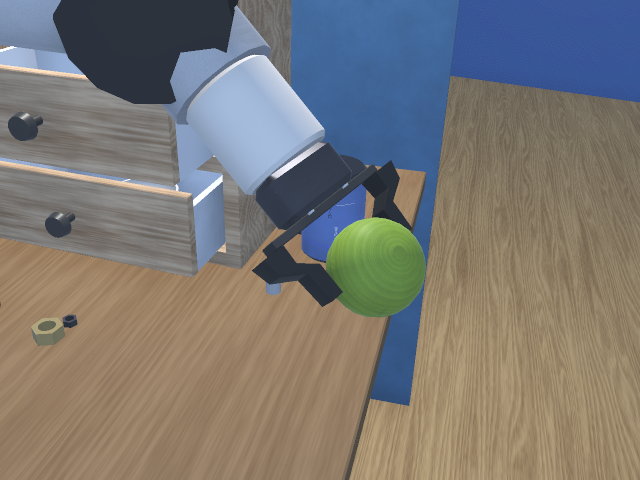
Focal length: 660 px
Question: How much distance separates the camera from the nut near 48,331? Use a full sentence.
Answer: The picture puts the nut near 48,331 at a depth of 62 cm.

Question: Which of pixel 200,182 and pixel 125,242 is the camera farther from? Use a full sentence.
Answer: Of pixel 200,182 and pixel 125,242, the camera is farther from pixel 200,182.

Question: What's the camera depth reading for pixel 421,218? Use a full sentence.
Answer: The distance from the camera to pixel 421,218 is 128 cm.

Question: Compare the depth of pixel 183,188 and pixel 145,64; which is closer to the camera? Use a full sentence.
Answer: Comparing how far pixel 183,188 and pixel 145,64 are from the camera, the nearer is pixel 145,64.

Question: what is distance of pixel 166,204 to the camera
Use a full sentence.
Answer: The picture puts pixel 166,204 at a depth of 66 cm.

